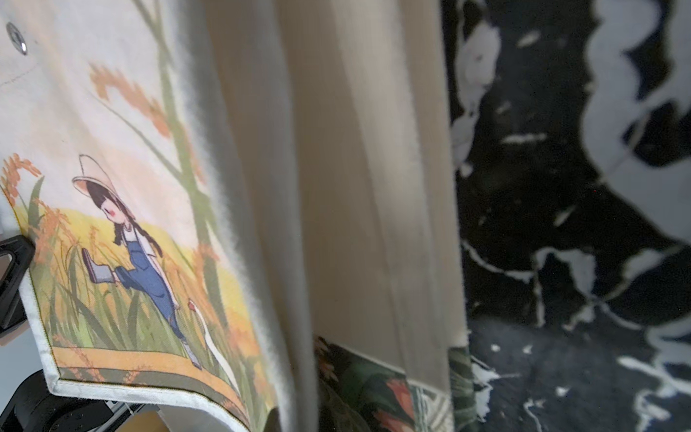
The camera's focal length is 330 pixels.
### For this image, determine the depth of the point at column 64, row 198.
That's 18.3 centimeters.

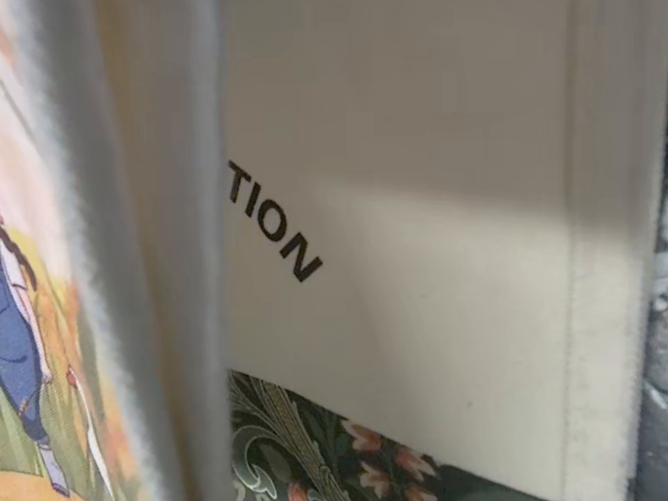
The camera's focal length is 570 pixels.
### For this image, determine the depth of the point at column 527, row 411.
That's 16.7 centimeters.

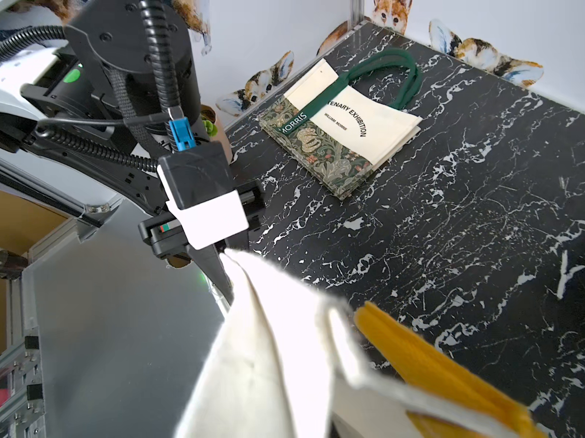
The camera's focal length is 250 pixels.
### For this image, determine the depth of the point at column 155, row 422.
That's 44.5 centimeters.

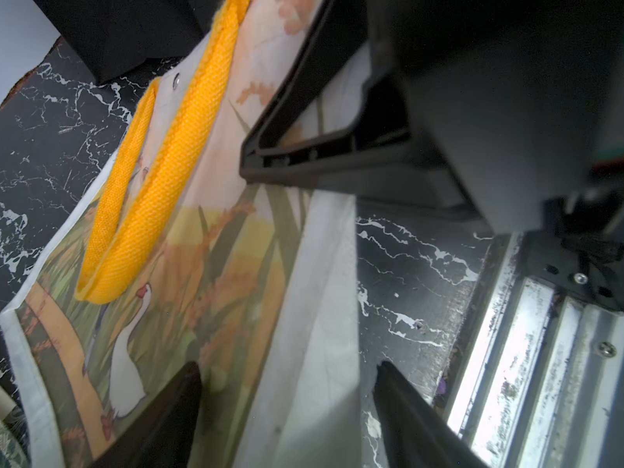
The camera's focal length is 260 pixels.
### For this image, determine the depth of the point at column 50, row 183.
That's 32.3 centimeters.

